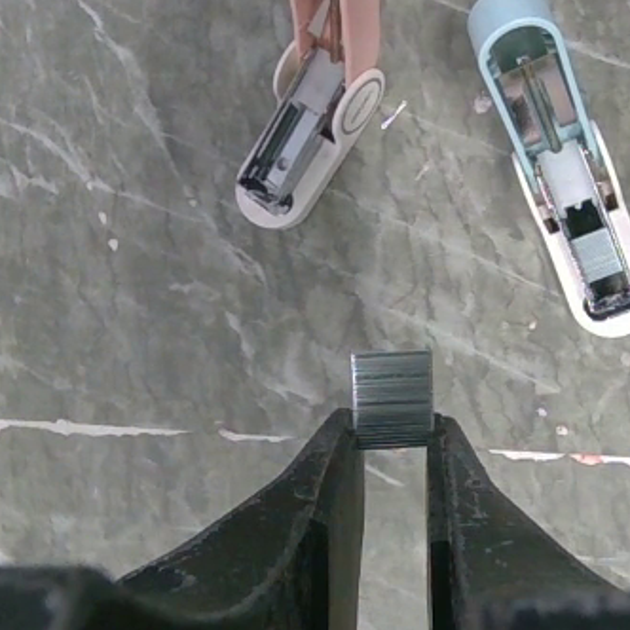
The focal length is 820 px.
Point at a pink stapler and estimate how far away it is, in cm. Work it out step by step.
Location: (325, 78)
Endpoints: (279, 58), (384, 78)
Apparent size = sqrt((384 - 279)^2 + (78 - 58)^2) = 107 px
True size ≈ 3.4 cm
Distance from the camera = focal length * true size / apparent size = 820 * 3.4 / 107 = 26.1 cm
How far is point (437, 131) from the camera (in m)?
0.278
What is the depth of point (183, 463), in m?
0.302
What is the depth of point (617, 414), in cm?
26.9
